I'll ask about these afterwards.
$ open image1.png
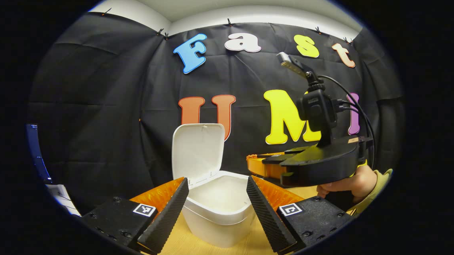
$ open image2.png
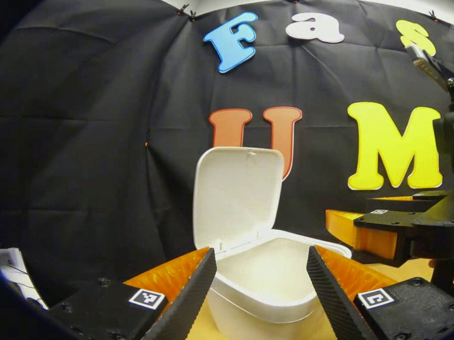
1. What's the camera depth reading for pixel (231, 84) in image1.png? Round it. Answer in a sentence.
I'd say 0.63 meters.
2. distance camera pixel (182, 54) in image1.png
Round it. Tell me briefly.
0.68 meters.
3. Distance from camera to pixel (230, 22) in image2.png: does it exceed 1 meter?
No.
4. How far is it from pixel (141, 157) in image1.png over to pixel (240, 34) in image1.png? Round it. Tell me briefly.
Roughly 1.10 meters.
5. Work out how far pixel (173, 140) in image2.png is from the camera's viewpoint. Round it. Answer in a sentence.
I'd say 0.70 meters.
